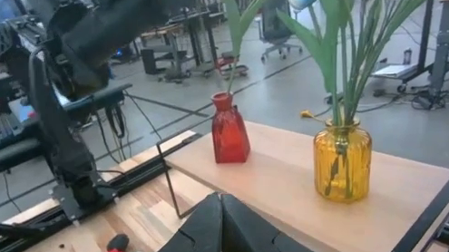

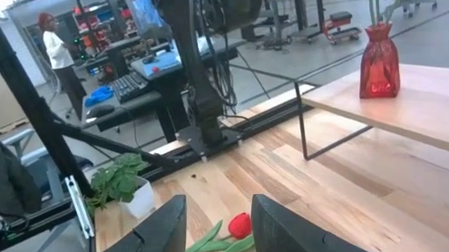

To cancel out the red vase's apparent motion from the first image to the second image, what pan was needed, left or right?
right

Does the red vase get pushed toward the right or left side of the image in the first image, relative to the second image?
left

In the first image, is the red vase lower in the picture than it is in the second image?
yes

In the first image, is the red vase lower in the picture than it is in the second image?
yes

